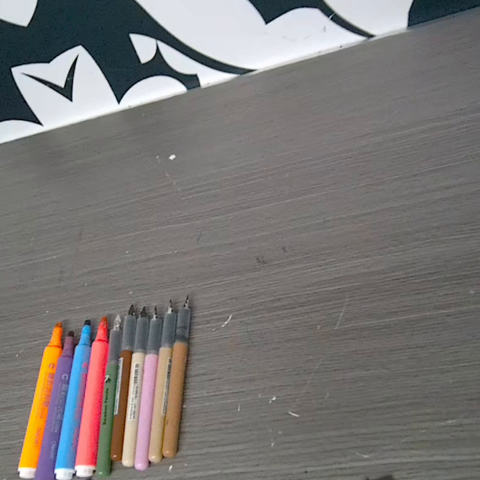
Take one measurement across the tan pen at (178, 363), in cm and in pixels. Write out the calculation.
Actual span ≈ 12.1 cm
Endpoints: (168, 457), (185, 299)
Apparent span = sqrt((185 - 168)^2 + (457 - 299)^2) = 159 px
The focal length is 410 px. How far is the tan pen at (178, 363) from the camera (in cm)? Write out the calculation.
Depth = focal length * actual span / apparent span = 410 * 12.1 / 159 = 31.2 cm
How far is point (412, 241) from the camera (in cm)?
33.7
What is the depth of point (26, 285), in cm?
43.6
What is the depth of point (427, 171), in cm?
36.8
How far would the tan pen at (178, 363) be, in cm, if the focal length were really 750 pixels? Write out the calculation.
Depth = focal length * actual span / apparent span = 750 * 12.1 / 159 = 57.1 cm
